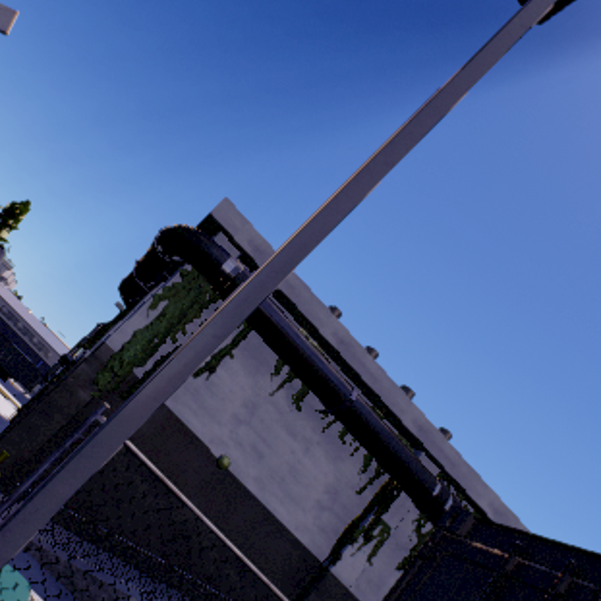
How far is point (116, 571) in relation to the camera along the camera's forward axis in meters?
15.9

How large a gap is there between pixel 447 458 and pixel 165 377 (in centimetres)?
1848

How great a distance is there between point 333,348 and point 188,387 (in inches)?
189

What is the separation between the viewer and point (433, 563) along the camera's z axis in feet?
13.0

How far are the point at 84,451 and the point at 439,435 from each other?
1853cm

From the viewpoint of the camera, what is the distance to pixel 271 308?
61.1ft

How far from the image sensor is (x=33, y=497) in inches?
147

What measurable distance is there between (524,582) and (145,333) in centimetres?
1577

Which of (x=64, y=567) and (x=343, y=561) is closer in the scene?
(x=64, y=567)

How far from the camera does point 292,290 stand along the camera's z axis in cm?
1964

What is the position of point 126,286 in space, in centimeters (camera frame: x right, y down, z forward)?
(-794, -59, 2713)

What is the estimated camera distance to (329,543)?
2010 cm

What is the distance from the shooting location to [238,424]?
19400mm

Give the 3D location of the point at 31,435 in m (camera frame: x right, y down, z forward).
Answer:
(-7.57, 3.79, 16.47)

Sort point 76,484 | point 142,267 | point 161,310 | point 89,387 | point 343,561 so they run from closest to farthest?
point 76,484
point 89,387
point 161,310
point 343,561
point 142,267

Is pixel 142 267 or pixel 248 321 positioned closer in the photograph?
pixel 248 321

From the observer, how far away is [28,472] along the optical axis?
55.0 feet

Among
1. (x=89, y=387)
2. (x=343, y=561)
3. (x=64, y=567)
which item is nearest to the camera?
(x=64, y=567)

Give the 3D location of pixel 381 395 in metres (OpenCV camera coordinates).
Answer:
(2.51, 3.10, 20.42)

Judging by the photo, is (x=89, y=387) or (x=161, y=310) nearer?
(x=89, y=387)

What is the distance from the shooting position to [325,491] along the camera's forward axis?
20.3 m

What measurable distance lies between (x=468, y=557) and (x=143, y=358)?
15.1 metres

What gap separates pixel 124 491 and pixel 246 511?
3.88 m
